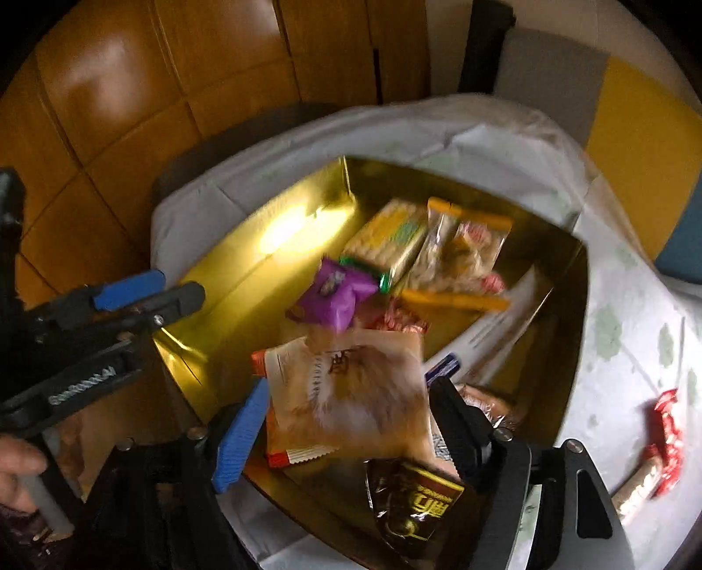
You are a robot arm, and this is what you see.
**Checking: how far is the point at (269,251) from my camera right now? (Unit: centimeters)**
26.4 centimeters

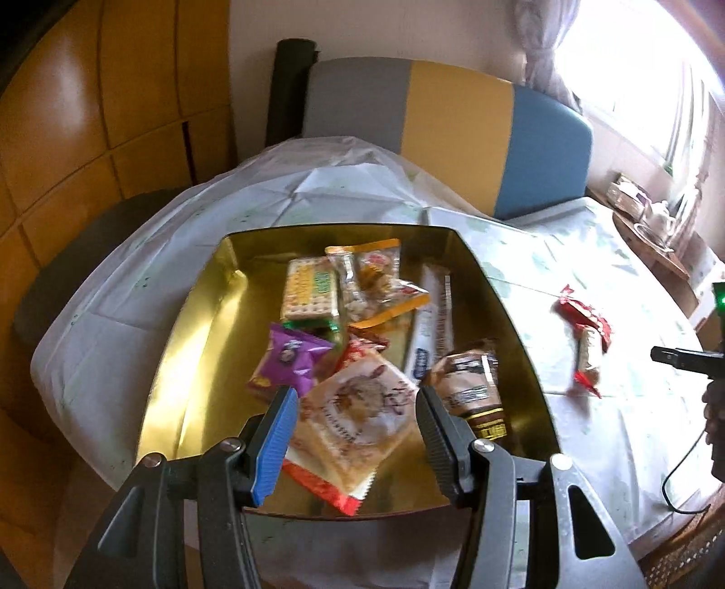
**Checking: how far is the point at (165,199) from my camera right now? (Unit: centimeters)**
56.1 centimeters

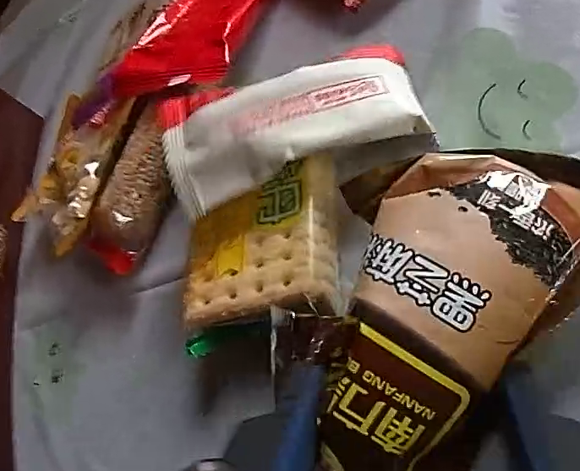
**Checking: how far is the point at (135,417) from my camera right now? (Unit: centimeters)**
18.9 centimeters

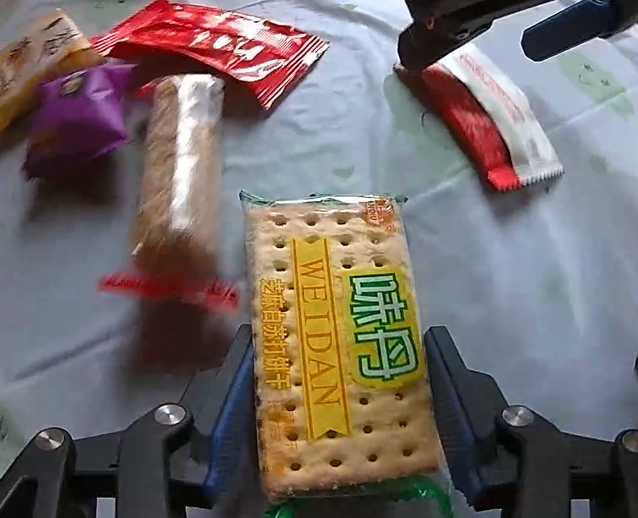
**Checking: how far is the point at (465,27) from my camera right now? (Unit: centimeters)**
11.9 centimeters

